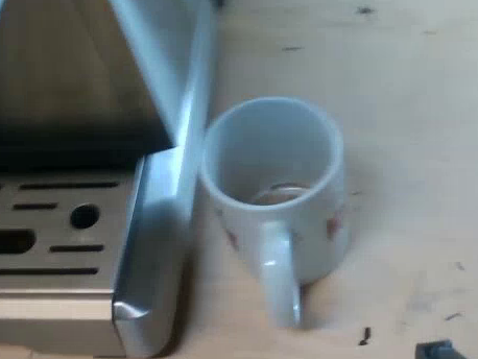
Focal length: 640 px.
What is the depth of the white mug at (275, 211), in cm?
38.0
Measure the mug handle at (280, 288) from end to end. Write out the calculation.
True size: about 6.1 cm
Edge pixels: (270, 223), (286, 326)
Apparent size = sqrt((286 - 270)^2 + (326 - 223)^2) = 104 px
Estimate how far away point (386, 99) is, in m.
0.49
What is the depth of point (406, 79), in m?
0.50
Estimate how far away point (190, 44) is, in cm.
46.7
